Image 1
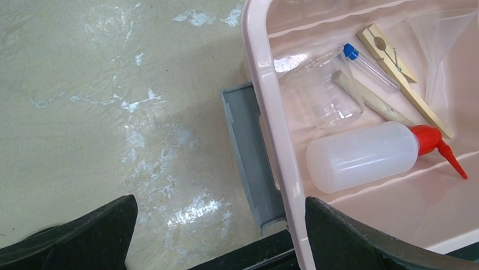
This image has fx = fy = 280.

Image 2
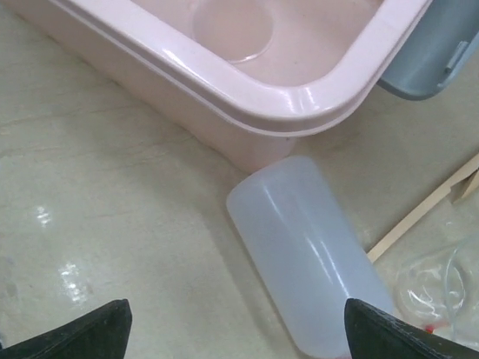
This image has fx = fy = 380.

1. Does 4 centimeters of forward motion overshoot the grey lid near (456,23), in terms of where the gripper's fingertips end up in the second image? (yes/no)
No.
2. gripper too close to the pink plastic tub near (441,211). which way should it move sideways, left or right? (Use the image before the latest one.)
Left.
